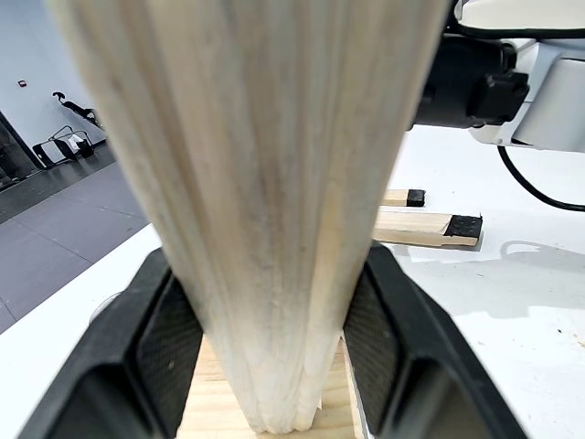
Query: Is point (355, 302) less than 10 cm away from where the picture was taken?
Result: Yep.
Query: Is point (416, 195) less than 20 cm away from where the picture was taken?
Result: Nope.
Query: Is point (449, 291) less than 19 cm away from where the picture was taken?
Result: Nope.
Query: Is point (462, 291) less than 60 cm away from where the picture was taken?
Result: Yep.
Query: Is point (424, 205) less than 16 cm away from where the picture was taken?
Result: Nope.
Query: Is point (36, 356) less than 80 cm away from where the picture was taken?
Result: Yep.
